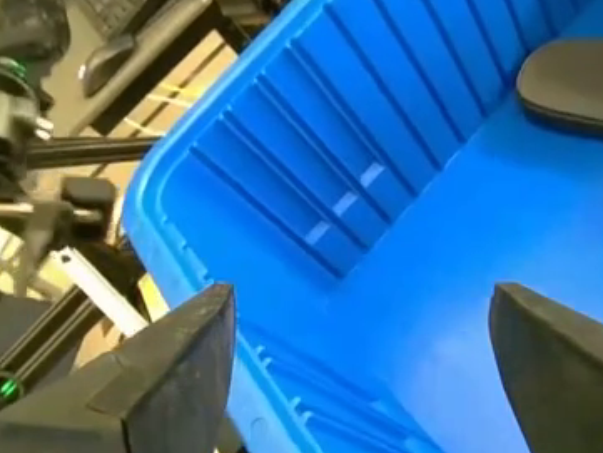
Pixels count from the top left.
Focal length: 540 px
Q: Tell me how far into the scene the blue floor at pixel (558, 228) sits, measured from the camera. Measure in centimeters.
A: 38.5 cm.
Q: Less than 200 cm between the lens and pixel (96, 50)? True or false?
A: True.
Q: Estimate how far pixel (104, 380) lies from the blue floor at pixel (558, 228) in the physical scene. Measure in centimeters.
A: 38.1 cm.
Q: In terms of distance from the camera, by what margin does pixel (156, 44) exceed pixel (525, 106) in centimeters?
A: 43.8 cm.
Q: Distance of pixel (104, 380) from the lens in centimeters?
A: 6.7 cm.
